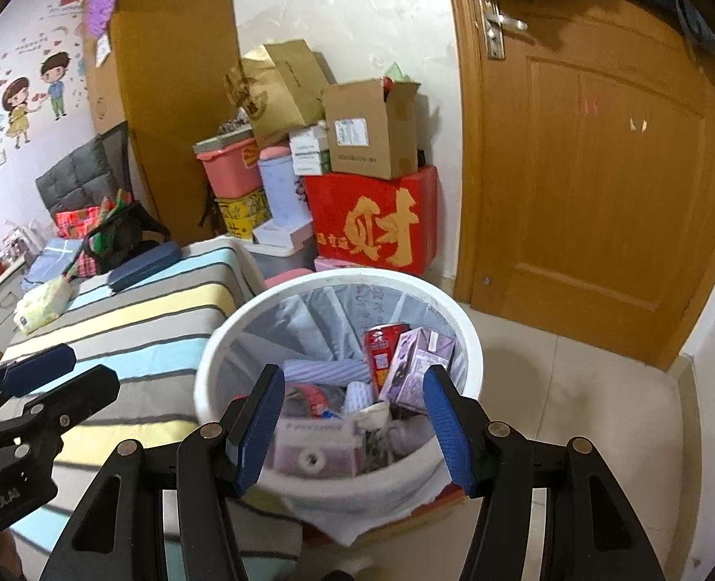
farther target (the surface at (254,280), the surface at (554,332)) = The surface at (554,332)
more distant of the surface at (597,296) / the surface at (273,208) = The surface at (273,208)
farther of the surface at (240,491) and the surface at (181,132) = The surface at (181,132)
